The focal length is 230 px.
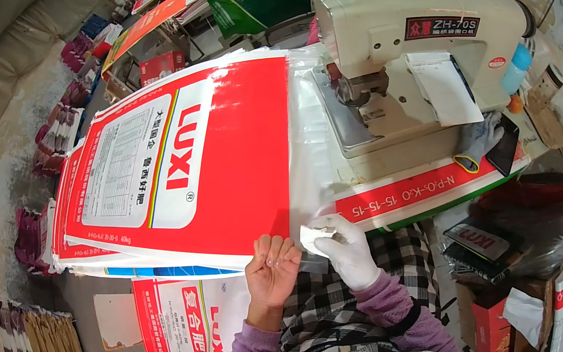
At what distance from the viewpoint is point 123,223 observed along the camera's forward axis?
499 mm

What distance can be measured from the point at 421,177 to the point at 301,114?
0.30 meters

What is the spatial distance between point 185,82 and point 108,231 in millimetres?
510

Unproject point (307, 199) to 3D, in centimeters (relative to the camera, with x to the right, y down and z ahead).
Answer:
(5.1, 4.7, 45.7)

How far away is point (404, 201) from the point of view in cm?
39.8

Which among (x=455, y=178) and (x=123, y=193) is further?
(x=123, y=193)

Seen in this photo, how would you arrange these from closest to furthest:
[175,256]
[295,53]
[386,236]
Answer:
[175,256]
[386,236]
[295,53]

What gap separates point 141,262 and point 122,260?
79 millimetres

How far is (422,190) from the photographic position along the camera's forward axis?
394 mm

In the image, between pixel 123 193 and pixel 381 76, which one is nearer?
pixel 381 76

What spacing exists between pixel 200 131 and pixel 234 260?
1.021ft

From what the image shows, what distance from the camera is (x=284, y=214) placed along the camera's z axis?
0.43m

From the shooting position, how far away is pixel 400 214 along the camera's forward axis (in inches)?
15.52

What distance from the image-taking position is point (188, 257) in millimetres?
446

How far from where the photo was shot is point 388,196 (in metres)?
0.41

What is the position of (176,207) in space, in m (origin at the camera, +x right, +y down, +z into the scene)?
(-0.233, 0.068, 0.468)

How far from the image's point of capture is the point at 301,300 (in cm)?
45.3

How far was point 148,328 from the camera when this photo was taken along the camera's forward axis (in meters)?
0.84

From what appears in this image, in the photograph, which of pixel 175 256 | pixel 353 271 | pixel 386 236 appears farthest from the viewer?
pixel 386 236

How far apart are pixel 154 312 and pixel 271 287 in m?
0.97

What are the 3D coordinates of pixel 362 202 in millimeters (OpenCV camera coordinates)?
(159, 52, 428)

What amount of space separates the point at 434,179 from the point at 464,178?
80 mm

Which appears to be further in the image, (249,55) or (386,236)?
(249,55)
